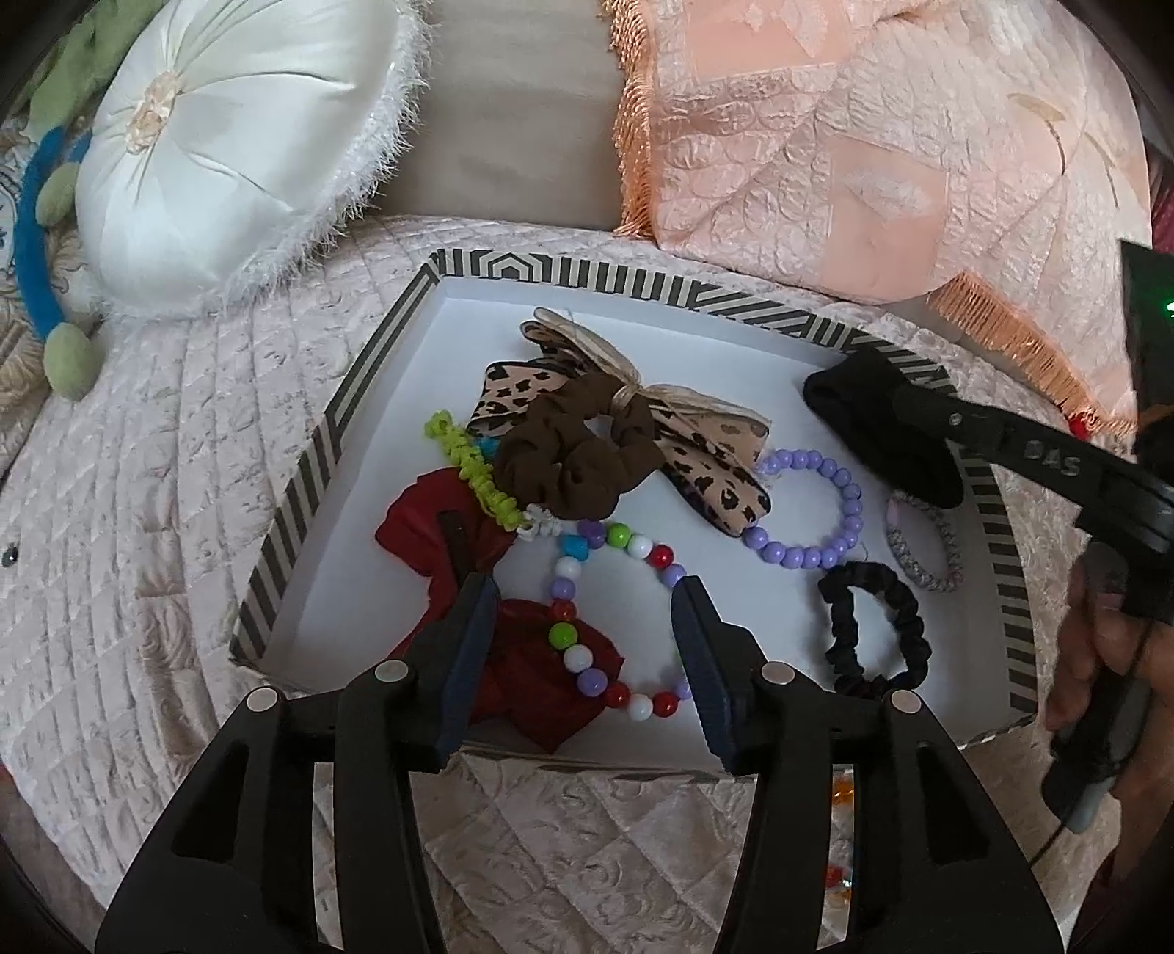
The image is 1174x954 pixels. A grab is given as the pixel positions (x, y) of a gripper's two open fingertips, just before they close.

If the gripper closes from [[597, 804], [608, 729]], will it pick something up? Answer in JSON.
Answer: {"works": true}

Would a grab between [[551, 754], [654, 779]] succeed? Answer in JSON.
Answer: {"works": false, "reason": "too_narrow"}

